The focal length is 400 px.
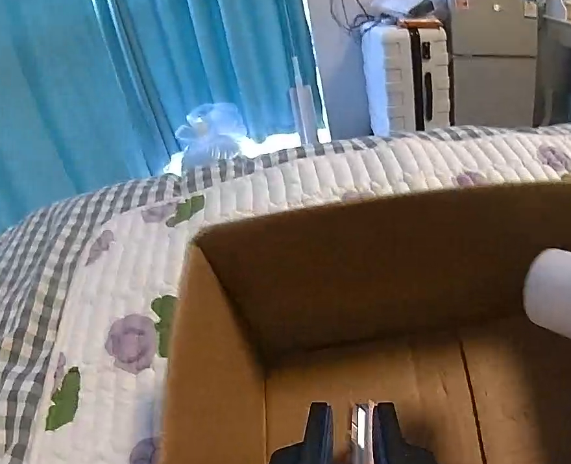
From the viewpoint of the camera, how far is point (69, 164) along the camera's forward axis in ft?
4.34

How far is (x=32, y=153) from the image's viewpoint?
1.12 metres

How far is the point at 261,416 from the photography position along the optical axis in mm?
200

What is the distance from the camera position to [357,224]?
16.3 cm

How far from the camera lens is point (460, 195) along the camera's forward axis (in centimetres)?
15.2

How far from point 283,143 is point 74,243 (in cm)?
185.3

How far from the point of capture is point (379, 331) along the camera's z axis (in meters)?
0.22

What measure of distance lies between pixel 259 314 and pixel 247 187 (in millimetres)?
191

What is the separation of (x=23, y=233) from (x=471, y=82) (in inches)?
64.92

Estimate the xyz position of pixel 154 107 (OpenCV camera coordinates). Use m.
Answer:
(-0.709, -0.684, 1.997)

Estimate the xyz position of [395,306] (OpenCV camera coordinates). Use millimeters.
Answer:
(58, 39, 203)

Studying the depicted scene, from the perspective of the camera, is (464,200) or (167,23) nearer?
(464,200)

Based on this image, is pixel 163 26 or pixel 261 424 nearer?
pixel 261 424

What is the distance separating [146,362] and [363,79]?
1916mm

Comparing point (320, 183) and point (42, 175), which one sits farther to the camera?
point (42, 175)

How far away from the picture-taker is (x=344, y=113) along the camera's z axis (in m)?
2.02

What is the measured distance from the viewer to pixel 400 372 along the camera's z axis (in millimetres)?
213

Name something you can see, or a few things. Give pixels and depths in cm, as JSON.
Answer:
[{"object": "open cardboard box", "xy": [384, 272], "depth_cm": 18.4}]
